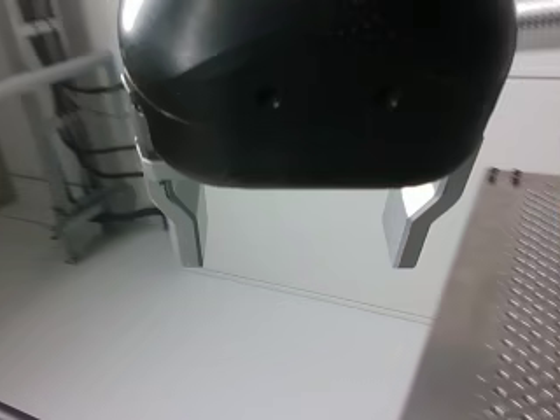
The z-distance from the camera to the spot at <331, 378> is 136 centimeters.
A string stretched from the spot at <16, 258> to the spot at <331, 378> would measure 132 centimeters.
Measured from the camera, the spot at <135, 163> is 198 centimeters away.
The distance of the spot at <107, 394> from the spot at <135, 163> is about 92 centimeters.
